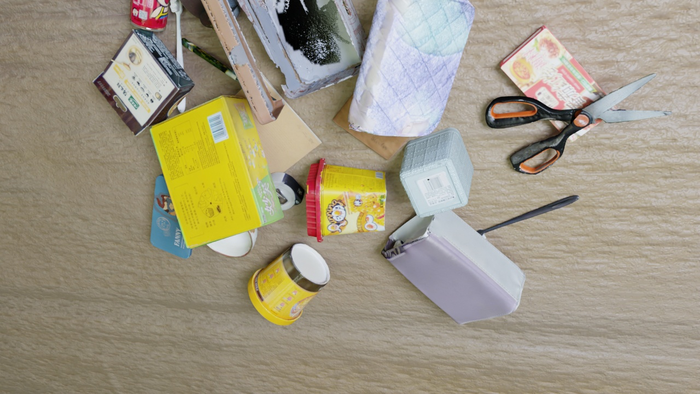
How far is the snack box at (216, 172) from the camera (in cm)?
81.1
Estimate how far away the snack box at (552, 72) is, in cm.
68.8
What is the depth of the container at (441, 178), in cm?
74.9
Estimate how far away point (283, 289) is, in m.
0.87
